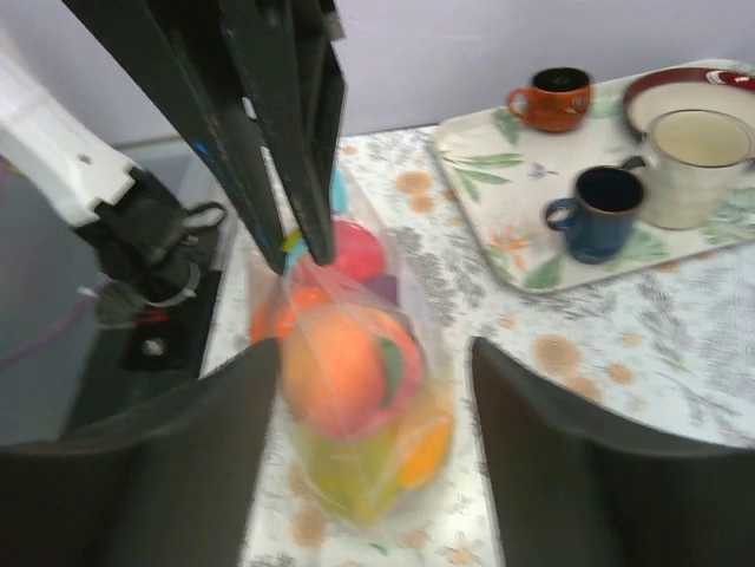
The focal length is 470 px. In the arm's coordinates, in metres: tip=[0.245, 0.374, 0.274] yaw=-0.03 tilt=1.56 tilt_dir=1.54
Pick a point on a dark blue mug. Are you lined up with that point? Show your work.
Dark blue mug: at (585, 235)
Going straight down, the gripper lands at: (413, 530)
Gap right in the image ≈ 0.176 m
Gap up in the image ≈ 0.236 m
Image right, in the arm's axes = (cos(yaw), sin(yaw)) = (cos(-0.03), sin(-0.03)) = (1.000, -0.030)
Image up, in the arm's axes = (-sin(yaw), cos(yaw)) = (0.030, 1.000)
Move = gap right * image right + gap up * image up = 0.176 * (1.000, -0.030) + 0.236 * (0.030, 1.000) = (0.183, 0.231) m
Target = tip + move = (0.245, 0.374) + (0.183, 0.231) = (0.428, 0.605) m
Distance to move = sqrt(0.183^2 + 0.231^2) = 0.295 m
Lined up (within 0.02 m)? 0.295 >= 0.02, so no
